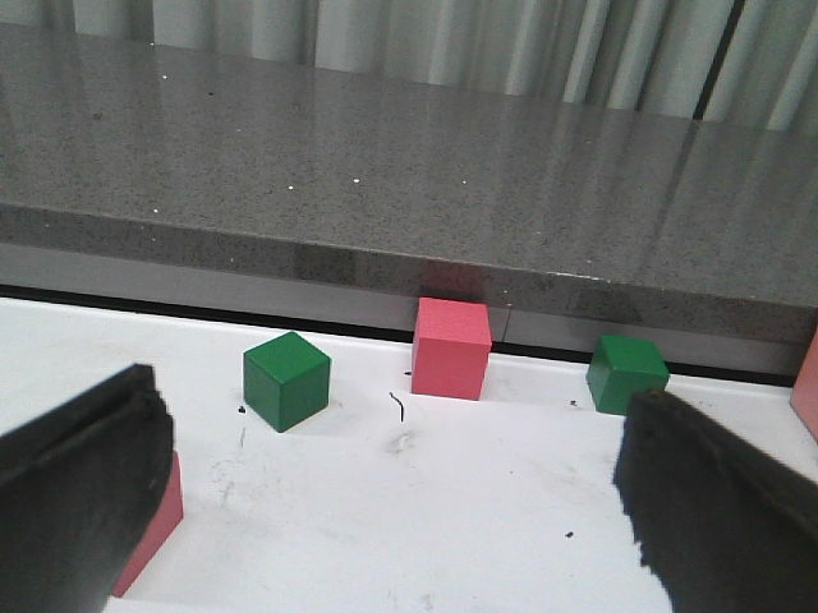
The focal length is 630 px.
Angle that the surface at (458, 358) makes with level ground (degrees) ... 89
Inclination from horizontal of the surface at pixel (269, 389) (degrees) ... 88
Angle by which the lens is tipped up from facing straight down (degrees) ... 57
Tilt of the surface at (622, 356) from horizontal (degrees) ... 2
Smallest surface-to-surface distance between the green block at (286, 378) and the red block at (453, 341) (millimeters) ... 69
